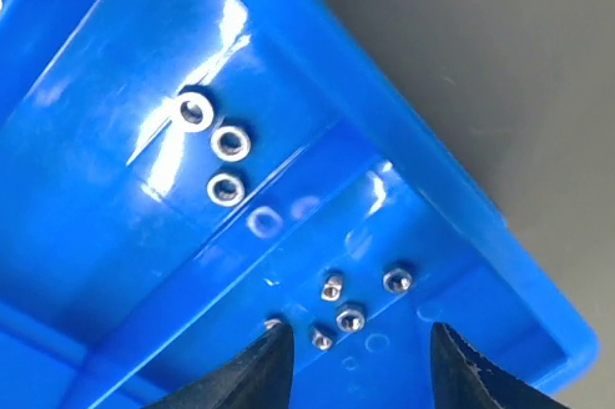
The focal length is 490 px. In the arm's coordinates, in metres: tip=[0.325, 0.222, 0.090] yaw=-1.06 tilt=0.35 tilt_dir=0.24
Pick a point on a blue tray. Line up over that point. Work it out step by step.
Blue tray: pixel (121, 286)
Going straight down, the gripper lands at: (348, 241)
Error right in the picture: about -0.096 m
Error up in the picture: about -0.021 m
Picture right, in the arm's axes = (cos(yaw), sin(yaw)) = (cos(-1.06), sin(-1.06)) = (0.489, -0.872)
Picture up, in the arm's axes = (-sin(yaw), cos(yaw)) = (0.872, 0.489)
Move = error right * picture right + error up * picture up = -0.096 * (0.489, -0.872) + (-0.021) * (0.872, 0.489) = (-0.065, 0.073) m
Target = tip + move = (0.325, 0.222) + (-0.065, 0.073) = (0.260, 0.295) m
Length of the move = sqrt((-0.065)^2 + 0.073^2) = 0.098 m
Lined up before the move (within 0.02 m)? 0.098 >= 0.02, so no
